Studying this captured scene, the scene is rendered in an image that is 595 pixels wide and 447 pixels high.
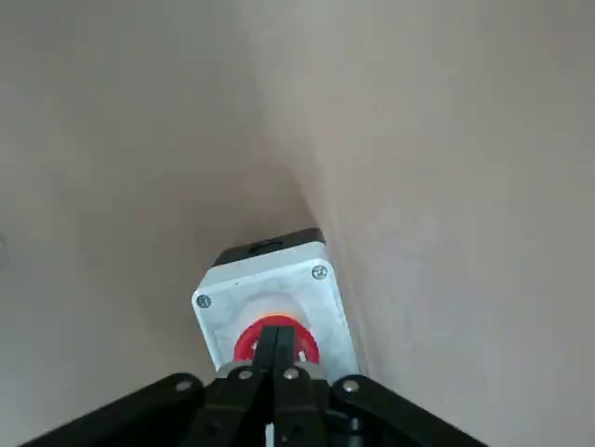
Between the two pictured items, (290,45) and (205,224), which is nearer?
(290,45)

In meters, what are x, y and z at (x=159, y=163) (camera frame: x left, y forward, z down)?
(0.086, 0.223, -0.040)

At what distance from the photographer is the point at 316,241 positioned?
195 mm

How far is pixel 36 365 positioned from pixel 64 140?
16.5 centimetres

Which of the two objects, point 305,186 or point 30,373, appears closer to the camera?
point 305,186

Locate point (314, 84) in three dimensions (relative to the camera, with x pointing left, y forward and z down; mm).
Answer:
(-9, 210, -84)

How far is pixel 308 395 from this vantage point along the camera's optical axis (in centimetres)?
9.7

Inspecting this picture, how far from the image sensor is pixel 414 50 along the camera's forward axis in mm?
204

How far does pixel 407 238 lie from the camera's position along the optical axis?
23.2 centimetres

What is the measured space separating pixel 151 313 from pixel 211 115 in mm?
139

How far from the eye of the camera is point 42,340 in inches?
9.99

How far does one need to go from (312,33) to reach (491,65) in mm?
104

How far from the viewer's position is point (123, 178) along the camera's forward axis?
0.740 feet

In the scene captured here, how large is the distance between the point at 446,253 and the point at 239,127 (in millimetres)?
154

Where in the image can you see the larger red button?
(250,343)

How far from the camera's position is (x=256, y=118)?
21.5 centimetres

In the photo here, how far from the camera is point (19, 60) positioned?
0.688ft
